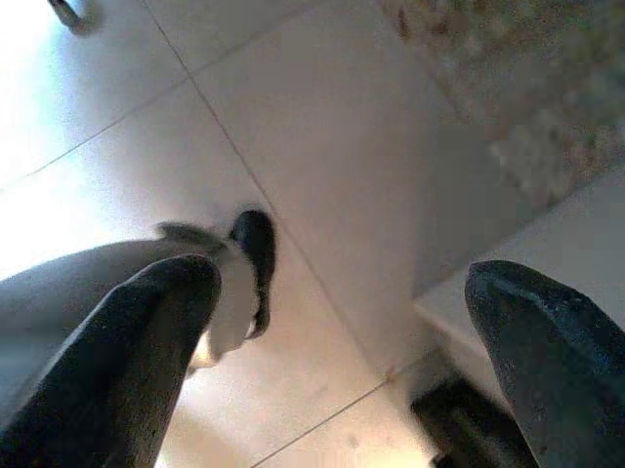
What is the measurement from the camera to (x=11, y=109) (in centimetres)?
63.4

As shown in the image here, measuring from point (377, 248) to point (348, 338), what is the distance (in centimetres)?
15.5

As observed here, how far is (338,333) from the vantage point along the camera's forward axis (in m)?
0.638

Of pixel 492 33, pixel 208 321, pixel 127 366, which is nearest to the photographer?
pixel 127 366

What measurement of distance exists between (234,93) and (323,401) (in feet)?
1.722

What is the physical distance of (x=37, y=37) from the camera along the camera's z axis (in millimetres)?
632

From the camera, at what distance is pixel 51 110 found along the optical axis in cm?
63.5

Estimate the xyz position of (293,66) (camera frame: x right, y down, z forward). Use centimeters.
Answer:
(-3.0, -27.2, 63.5)

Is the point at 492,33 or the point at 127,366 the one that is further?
the point at 492,33

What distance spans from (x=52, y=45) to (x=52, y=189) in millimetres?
236

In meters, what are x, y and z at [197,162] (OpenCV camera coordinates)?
(-0.185, -0.115, 0.633)

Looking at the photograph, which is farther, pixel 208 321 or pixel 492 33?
pixel 492 33

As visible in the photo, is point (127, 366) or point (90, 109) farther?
point (90, 109)

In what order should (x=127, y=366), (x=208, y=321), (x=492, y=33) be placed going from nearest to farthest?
(x=127, y=366), (x=208, y=321), (x=492, y=33)

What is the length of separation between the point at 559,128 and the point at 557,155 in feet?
0.145

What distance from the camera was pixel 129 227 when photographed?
2.079 ft

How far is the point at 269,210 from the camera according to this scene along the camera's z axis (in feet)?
2.076

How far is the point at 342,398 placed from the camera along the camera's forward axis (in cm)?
64.2

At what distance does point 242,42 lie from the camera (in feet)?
2.083

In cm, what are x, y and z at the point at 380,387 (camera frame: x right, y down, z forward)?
(11.3, 25.4, 64.4)

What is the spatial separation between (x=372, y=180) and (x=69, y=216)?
0.497 meters

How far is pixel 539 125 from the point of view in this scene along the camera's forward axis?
62.6 cm

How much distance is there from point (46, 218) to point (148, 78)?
28.5cm
